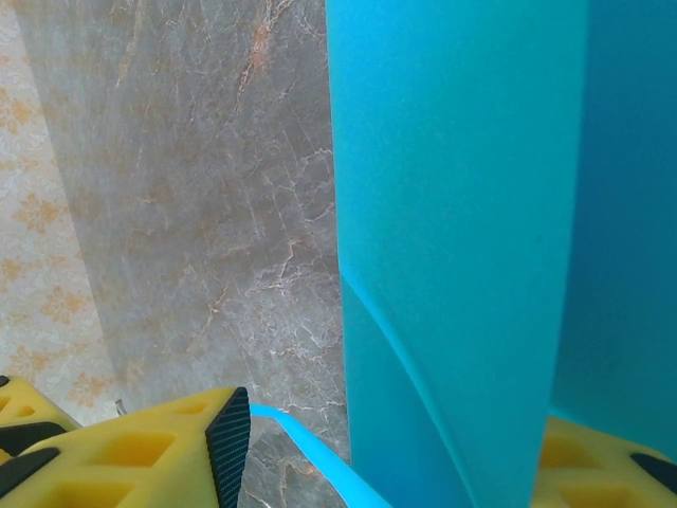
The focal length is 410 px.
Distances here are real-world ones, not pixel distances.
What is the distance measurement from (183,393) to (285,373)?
0.618 feet

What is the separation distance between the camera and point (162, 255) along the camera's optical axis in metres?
0.289

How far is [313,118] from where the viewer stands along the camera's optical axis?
0.433 ft

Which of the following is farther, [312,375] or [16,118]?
[16,118]

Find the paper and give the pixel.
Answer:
(465, 212)

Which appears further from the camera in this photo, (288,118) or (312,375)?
(312,375)

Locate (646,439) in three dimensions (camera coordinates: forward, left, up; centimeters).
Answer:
(7.6, -5.6, -3.5)

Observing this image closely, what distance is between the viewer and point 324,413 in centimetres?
17.2

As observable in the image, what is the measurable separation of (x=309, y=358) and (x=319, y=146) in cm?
8.7

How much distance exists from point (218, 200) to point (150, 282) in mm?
168

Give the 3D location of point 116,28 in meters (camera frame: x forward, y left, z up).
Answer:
(0.250, 0.138, 0.136)

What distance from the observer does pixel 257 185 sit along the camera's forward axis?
16.8 cm

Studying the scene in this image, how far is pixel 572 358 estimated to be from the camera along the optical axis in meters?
0.082

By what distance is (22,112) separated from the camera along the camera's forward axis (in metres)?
0.577

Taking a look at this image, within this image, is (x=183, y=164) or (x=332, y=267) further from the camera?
(x=183, y=164)

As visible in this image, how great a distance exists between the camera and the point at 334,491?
0.181 meters

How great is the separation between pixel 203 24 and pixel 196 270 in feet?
0.433

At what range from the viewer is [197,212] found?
223 mm
